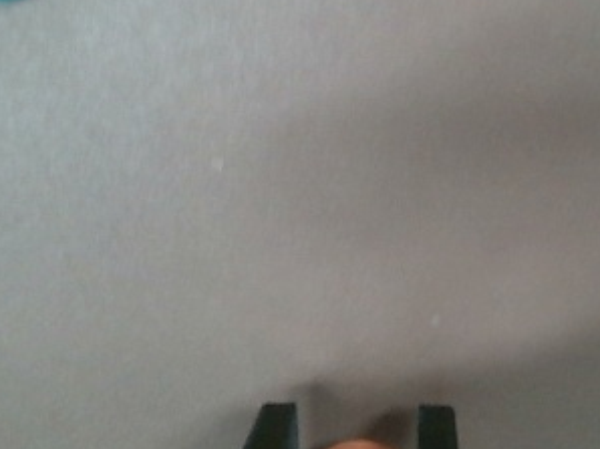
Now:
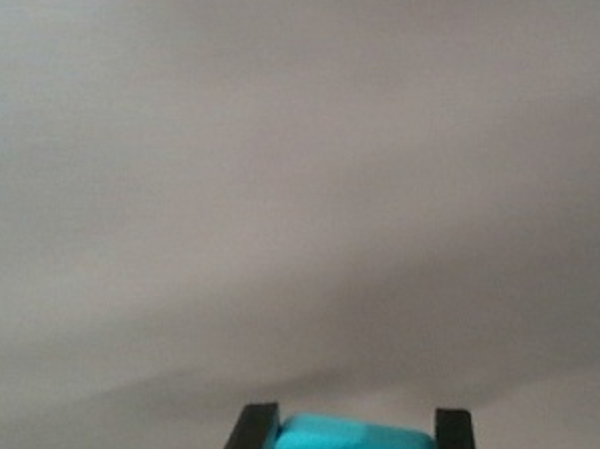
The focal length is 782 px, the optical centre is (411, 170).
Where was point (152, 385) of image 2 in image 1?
out of view
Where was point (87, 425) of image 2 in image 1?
out of view
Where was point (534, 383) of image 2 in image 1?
out of view
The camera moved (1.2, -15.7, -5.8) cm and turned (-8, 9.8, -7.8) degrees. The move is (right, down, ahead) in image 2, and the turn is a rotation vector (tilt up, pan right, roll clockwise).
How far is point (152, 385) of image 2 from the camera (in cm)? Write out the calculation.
Match in image 1: out of view, so can't triangulate
Depth by eye ≈ 19.1 cm
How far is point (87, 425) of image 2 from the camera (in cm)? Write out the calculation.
Match in image 1: out of view, so can't triangulate
Depth by eye ≈ 19.1 cm
